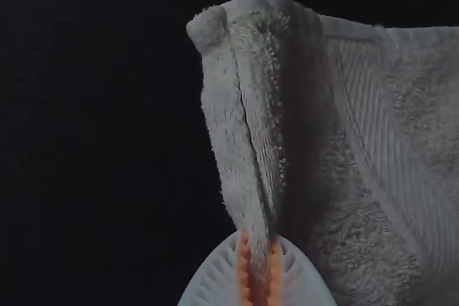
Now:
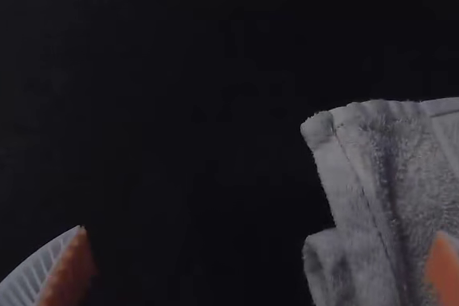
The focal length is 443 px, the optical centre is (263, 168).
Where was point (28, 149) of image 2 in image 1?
out of view
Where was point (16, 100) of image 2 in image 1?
out of view
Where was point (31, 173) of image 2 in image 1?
out of view
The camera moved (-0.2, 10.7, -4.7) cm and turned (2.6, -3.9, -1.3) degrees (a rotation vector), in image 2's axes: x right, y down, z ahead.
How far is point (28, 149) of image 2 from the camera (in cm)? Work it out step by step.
Match in image 1: out of view, so can't triangulate
Depth by eye: about 17.2 cm
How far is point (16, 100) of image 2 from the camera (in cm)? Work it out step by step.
Match in image 1: out of view, so can't triangulate
Depth by eye: about 18.0 cm
